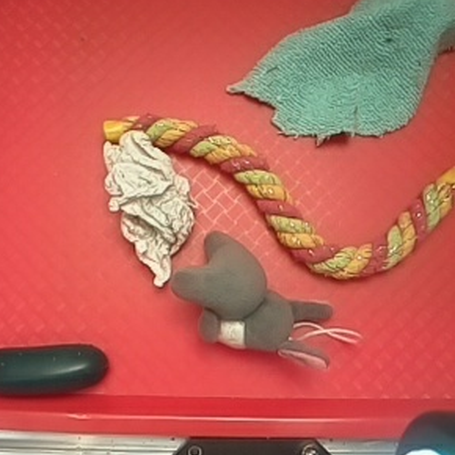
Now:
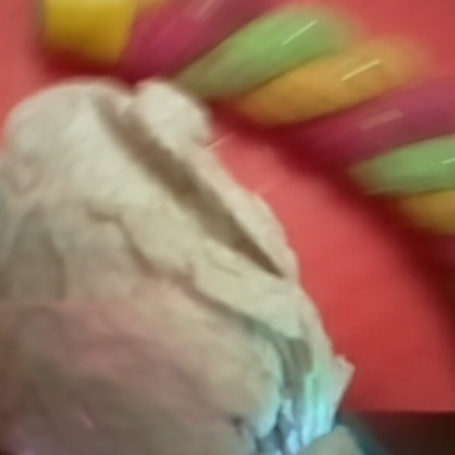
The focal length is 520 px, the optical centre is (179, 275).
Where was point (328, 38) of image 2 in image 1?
[169, 124]
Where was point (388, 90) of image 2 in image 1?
[187, 132]
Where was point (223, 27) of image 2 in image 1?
[144, 128]
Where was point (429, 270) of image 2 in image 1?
[226, 178]
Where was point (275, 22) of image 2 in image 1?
[155, 124]
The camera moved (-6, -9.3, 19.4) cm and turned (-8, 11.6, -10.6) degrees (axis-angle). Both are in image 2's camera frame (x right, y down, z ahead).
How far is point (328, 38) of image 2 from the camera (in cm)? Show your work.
Match in image 1: (169, 124)
Lens distortion: too large to triangulate
Depth: about 6.5 cm
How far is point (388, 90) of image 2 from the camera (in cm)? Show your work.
Match in image 1: (187, 132)
Lens distortion: too large to triangulate
Depth: about 6.8 cm
